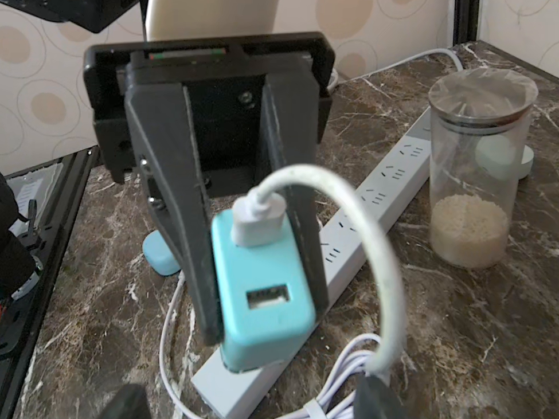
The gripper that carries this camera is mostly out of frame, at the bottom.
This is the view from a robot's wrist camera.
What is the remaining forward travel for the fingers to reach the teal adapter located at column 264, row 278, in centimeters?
Roughly 2.6 cm ahead of the tips.
